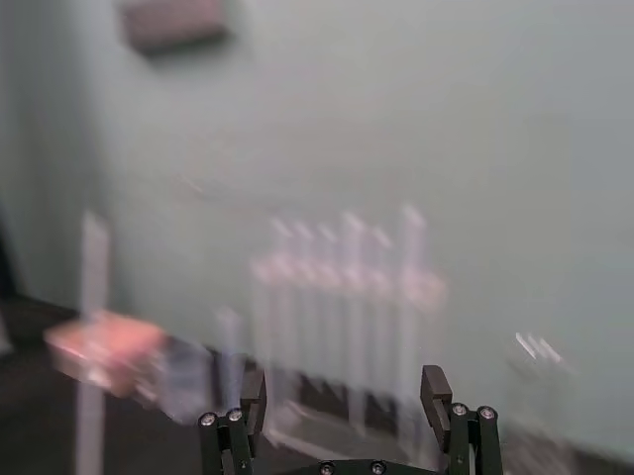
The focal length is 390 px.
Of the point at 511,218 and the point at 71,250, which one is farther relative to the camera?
the point at 71,250

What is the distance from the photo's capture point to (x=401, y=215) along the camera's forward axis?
663 mm

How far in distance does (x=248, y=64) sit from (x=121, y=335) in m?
0.519

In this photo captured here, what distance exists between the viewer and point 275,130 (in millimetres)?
732

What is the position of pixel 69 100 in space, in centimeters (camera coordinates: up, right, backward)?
(36.5, -63.9, -98.3)

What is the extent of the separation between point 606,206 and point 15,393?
0.805m

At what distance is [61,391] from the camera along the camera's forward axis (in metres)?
0.482

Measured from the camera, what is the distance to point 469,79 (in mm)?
561

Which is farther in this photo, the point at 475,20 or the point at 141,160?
the point at 141,160

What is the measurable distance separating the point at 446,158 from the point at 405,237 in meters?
0.145

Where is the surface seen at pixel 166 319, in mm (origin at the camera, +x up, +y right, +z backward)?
(-201, -411, -1037)

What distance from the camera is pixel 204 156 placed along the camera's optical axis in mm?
828

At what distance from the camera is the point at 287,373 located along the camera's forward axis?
40.3 centimetres

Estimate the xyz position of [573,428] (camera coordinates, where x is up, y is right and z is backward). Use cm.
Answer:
(-29.8, 40.5, -62.1)

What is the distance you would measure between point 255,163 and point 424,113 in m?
0.340

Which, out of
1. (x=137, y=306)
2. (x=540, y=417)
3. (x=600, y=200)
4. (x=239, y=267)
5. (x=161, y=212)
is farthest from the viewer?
(x=137, y=306)

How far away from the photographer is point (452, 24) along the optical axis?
0.553 m

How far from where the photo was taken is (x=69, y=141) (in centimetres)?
102.5

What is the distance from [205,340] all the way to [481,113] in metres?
0.805

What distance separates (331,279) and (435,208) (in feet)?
1.182

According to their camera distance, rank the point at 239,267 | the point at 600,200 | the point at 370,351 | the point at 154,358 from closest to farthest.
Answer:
the point at 154,358 < the point at 600,200 < the point at 370,351 < the point at 239,267

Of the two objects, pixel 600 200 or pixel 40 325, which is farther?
pixel 40 325

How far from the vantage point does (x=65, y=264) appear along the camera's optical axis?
1196 mm
